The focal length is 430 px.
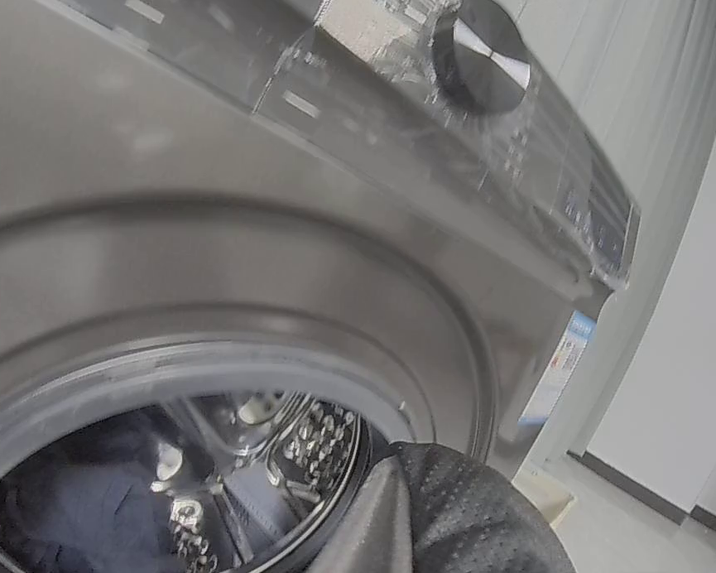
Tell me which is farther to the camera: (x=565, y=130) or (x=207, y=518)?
(x=207, y=518)

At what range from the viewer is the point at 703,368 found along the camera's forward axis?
1.87 meters

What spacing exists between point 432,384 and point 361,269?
0.363 ft

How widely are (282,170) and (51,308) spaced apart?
0.10 m

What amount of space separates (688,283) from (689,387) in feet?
1.93

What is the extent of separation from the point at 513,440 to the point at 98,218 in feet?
1.19

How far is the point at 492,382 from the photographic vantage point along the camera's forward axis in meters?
0.31

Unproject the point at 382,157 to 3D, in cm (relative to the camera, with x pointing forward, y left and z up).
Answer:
(18.3, -1.0, 5.6)

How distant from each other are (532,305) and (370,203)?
16.8cm

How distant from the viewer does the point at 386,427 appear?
0.26 metres

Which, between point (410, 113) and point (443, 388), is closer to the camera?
point (410, 113)

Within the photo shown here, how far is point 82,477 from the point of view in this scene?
0.36 metres

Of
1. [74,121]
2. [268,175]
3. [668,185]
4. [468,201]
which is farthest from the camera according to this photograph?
[668,185]

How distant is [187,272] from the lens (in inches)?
6.81

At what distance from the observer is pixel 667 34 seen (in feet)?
4.17

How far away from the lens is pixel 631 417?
2.10 metres

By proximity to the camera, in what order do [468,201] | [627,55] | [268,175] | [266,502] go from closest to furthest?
[268,175]
[468,201]
[266,502]
[627,55]

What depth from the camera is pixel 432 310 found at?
0.825 ft

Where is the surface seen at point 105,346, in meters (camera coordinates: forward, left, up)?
(0.165, 0.103, -0.026)

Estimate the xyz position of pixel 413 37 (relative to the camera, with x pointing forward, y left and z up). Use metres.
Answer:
(0.164, -0.022, 0.106)

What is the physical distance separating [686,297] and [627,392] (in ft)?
2.10

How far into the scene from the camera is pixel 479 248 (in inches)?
9.42

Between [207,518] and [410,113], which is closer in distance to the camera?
[410,113]
